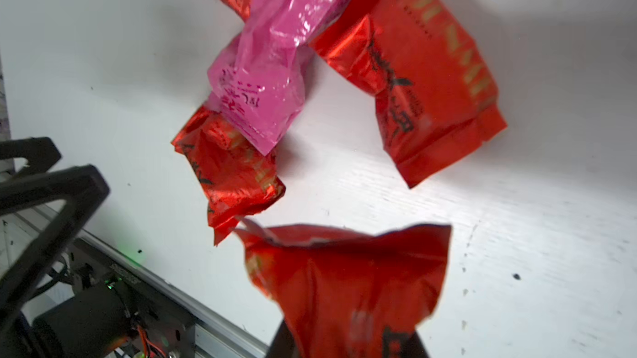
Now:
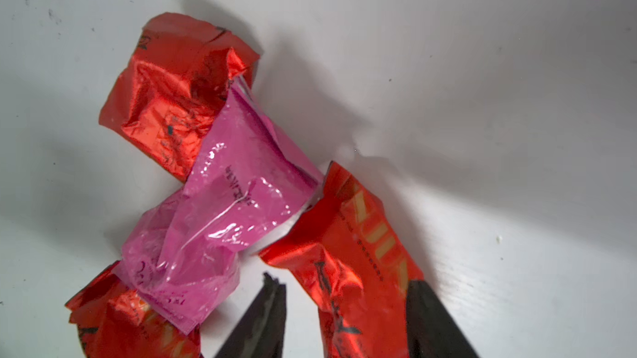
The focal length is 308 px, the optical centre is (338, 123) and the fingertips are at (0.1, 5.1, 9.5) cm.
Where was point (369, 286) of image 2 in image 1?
[417, 43]
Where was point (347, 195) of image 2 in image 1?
out of view
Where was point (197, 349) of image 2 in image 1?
[274, 170]
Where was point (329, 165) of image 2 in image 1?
out of view
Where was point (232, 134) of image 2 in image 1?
out of view
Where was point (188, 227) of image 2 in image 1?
[255, 31]
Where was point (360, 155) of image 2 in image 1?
out of view
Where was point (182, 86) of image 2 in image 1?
out of view
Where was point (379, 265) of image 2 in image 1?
[427, 25]
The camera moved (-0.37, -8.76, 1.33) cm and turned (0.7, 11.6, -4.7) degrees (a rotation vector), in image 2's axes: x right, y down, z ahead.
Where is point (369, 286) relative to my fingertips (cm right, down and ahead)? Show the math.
In image 1: (417, 43)
Lens distortion: small
Corrected for the turn = (417, 43) rotated by (-0.7, -11.6, 4.7) degrees = (359, 54)
Disparity in y = 54 − 286 = -232 px
Pixels from centre = 54 − 123 = -69 px
Depth = (focal length × move down − pixels from centre × move ahead) / disparity = (308 × (-8.76) − (-69) × 1.33) / (-232) = (-2698.08 − (-91.77)) / (-232) = -2606.31 / (-232) = 11.2 cm
Right of the camera ≈ 1.1 cm
Down from the camera ≈ 5.6 cm
From the fingertips = (right, down, depth) − fingertips = (1.1, 5.6, 11.2) − (0.1, 5.1, 9.5) = (1.0, 0.5, 1.7) cm
If I closed now, would that point be between the fingertips? maybe
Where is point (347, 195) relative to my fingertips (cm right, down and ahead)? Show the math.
In image 1: out of view, so can't triangulate
Depth by eye ≈ 13.1 cm
Right of the camera ≈ 0.4 cm
Down from the camera ≈ 2.9 cm
From the fingertips = (right, down, depth) − fingertips = (0.4, 2.9, 13.1) − (0.1, 5.1, 9.5) = (0.3, -2.2, 3.6) cm
If I closed now, would that point be between the fingertips? no
